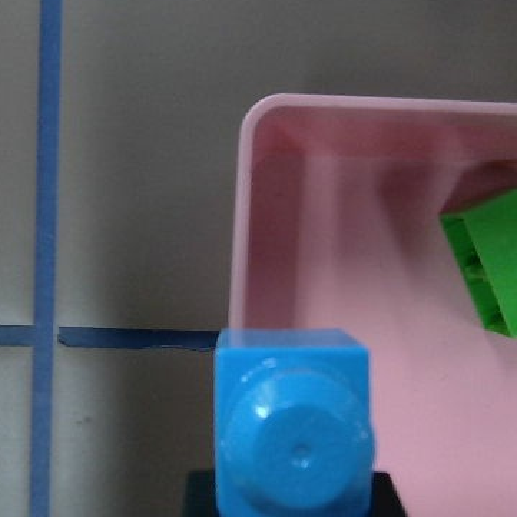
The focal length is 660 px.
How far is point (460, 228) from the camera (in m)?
0.303
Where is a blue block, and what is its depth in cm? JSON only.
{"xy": [294, 430], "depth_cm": 12.9}
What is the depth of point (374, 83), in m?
0.311
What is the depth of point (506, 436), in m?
0.328
